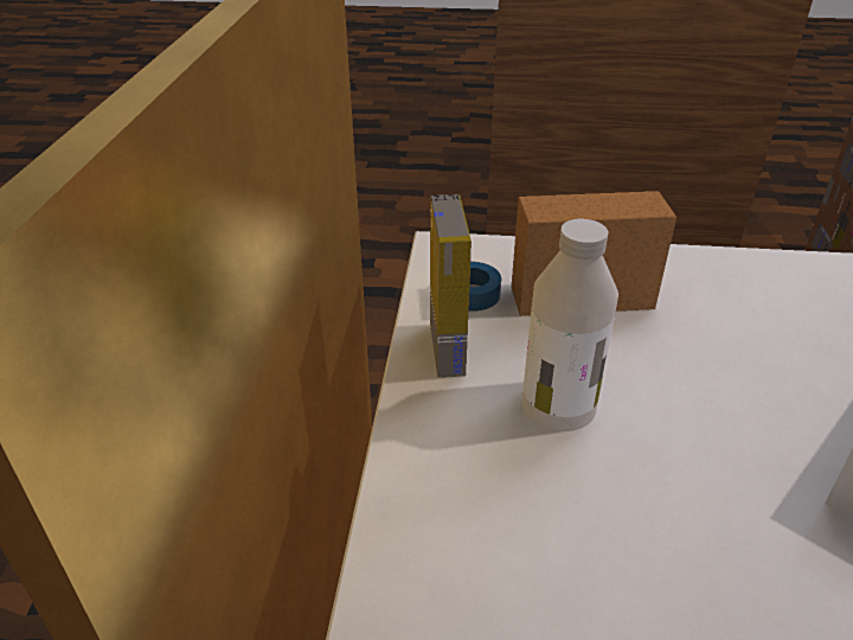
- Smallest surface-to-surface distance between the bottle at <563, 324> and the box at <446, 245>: 0.049m
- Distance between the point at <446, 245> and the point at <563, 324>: 0.100m
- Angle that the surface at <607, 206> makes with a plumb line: 90°
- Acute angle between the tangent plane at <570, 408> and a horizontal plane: 90°
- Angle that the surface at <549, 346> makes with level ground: 90°
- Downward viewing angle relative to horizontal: 37°
